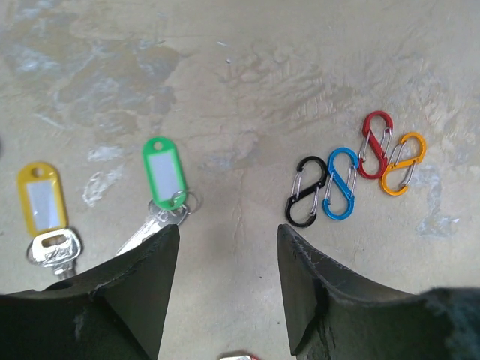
how far to the yellow-tagged key at (x=39, y=180) from the fingertips
[A] 23.4 cm
[B] 12.6 cm
[C] 6.7 cm
[D] 43.6 cm
=> [B]
How far should the hand move laterally to line up with the green-tagged key at (x=162, y=164)?
[A] 4.5 cm left
[B] 4.5 cm right
=> [A]
Give me the depth of the green-tagged key at (x=162, y=164).
[A] 10.4 cm
[B] 19.2 cm
=> [B]
